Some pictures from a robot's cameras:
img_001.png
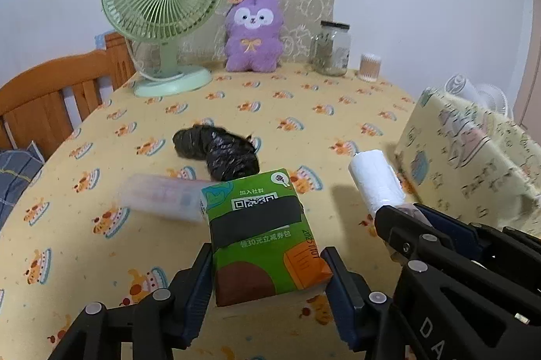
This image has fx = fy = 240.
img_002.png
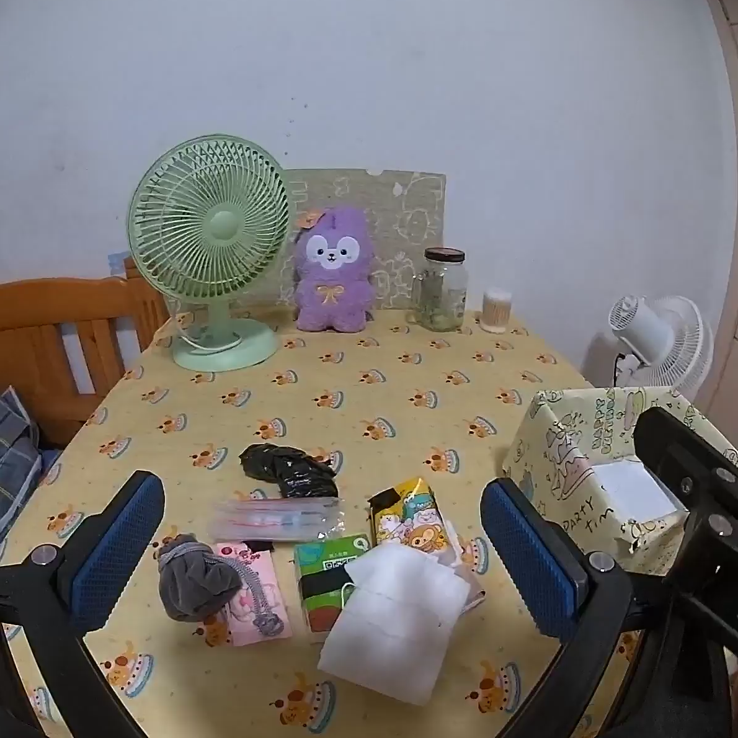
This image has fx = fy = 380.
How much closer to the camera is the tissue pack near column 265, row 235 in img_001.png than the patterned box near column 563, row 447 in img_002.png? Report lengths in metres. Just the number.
0.115
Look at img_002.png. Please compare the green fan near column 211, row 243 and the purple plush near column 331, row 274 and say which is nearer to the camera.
green fan
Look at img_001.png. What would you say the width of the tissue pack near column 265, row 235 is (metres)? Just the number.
0.046
